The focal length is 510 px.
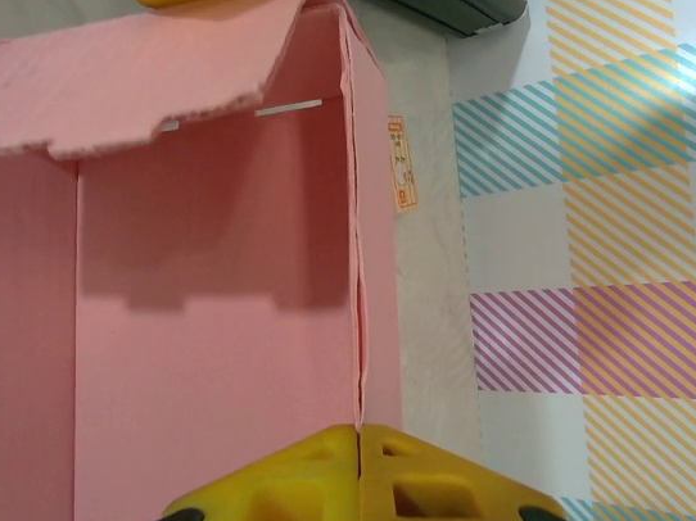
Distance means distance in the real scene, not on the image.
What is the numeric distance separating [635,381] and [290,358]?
34.3 cm

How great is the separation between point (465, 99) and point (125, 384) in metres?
0.389

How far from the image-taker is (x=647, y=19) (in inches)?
14.68

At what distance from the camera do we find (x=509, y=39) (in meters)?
0.428

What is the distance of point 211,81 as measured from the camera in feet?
0.257

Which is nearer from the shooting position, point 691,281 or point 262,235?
point 262,235

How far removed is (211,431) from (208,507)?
8.5cm

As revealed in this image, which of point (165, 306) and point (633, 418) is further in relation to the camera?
point (633, 418)

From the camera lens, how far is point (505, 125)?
431mm

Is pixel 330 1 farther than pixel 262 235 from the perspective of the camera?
No

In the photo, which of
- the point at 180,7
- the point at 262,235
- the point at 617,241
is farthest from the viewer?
the point at 617,241

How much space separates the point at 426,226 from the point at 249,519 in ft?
1.046

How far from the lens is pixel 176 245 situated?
0.151 meters

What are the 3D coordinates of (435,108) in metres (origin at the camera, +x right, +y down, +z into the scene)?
(0.070, -0.121, 0.403)

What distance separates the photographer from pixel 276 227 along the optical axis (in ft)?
0.470

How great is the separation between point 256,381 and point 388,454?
2.77 inches

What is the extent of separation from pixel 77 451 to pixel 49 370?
2.8 cm

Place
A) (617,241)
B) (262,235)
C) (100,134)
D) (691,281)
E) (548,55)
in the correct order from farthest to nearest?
(548,55) > (617,241) > (691,281) > (262,235) > (100,134)

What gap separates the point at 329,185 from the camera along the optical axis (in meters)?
0.139

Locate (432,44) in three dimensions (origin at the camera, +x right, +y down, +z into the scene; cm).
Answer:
(6.8, -17.6, 40.9)

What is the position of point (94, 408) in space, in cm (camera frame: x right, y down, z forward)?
(-7.7, 4.5, 15.3)

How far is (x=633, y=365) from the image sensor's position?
38.1cm

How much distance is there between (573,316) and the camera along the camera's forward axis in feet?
1.326
